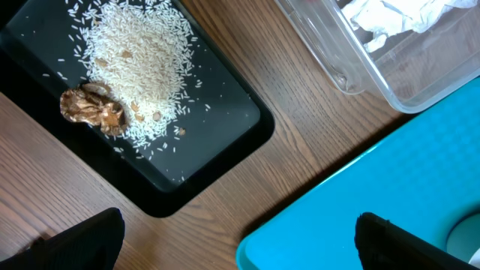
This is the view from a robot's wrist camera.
The Euclidean distance from the gripper fingertips to the black tray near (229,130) is 8.1 in.
